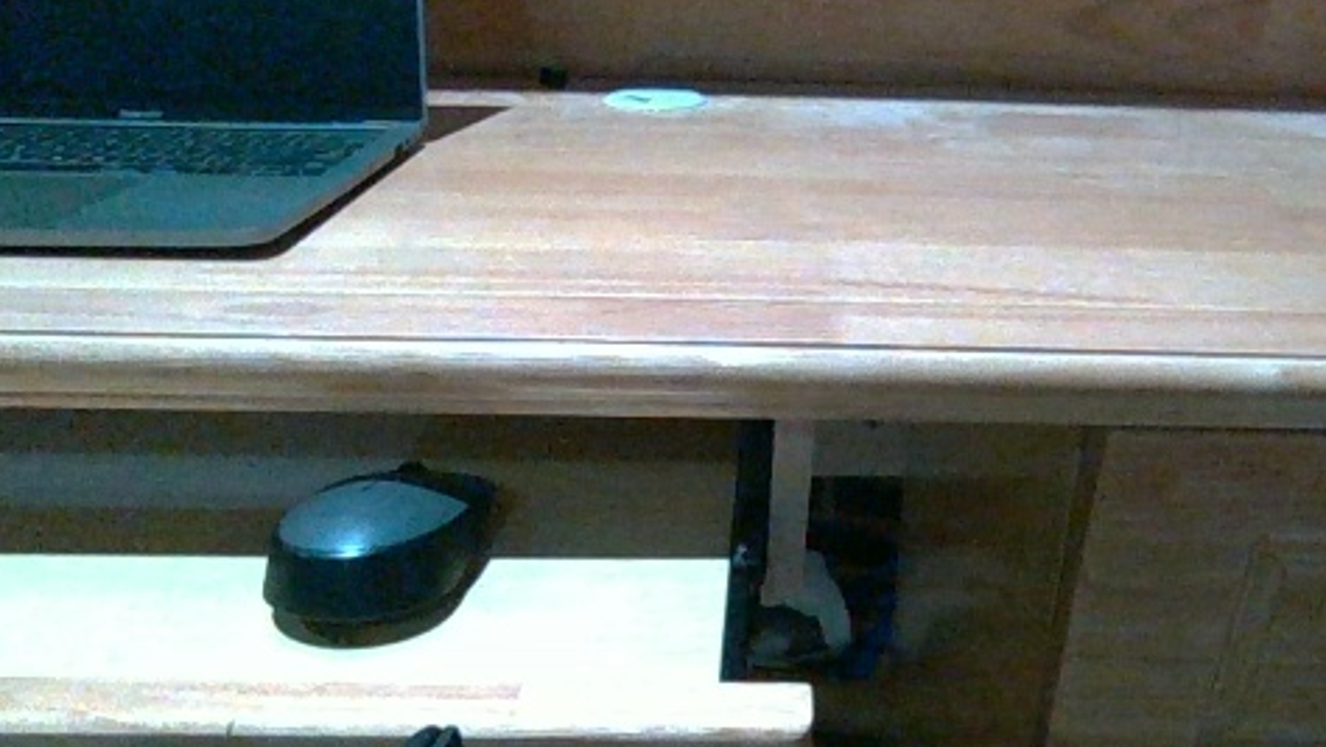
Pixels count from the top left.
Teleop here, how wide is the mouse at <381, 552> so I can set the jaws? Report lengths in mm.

It measures about 66mm.

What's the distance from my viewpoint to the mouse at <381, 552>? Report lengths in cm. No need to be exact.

33cm, roughly.

